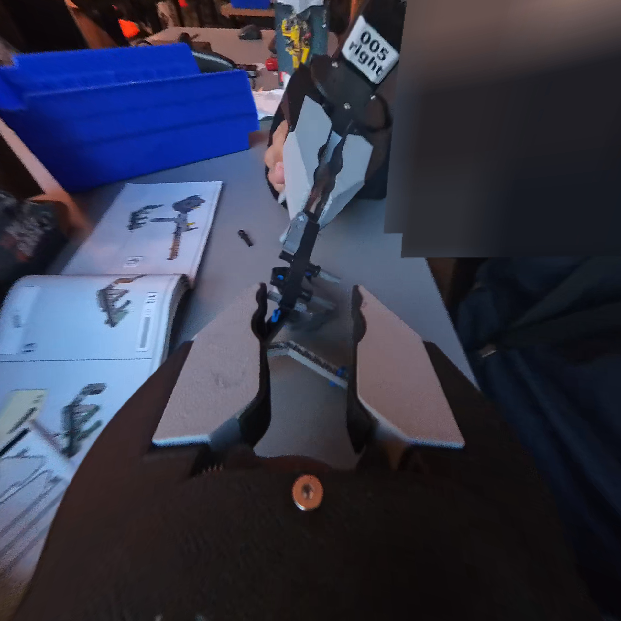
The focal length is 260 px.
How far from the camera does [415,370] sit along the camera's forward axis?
0.267ft

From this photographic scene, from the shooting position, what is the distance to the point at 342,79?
21.0 centimetres

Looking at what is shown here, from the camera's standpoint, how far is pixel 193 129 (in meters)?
0.368

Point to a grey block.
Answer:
(300,316)

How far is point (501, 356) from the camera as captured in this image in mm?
249

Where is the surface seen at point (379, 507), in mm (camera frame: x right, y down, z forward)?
(13, 36, 48)

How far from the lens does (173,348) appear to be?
20.8cm

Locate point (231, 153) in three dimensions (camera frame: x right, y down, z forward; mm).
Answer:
(-128, -255, 424)

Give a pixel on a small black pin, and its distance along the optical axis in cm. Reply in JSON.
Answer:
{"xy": [245, 236], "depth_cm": 29.0}

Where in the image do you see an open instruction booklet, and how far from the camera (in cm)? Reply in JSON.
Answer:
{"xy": [134, 252], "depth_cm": 27.1}

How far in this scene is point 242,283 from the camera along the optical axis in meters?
0.254

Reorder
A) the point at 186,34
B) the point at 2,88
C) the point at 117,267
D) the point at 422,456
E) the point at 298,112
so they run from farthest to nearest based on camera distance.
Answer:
the point at 186,34 → the point at 2,88 → the point at 117,267 → the point at 298,112 → the point at 422,456

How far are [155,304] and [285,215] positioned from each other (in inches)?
7.50

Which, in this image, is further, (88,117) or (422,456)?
(88,117)

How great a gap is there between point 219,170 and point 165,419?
412 millimetres

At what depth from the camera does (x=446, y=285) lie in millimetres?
411

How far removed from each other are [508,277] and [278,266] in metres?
0.239

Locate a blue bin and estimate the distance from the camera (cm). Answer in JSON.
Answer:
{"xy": [134, 101], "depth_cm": 31.0}

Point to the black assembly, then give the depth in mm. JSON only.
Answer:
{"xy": [295, 278], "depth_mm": 139}

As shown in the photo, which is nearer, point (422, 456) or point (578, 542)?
point (422, 456)

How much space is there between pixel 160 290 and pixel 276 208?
18.8cm

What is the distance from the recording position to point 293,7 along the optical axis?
570mm
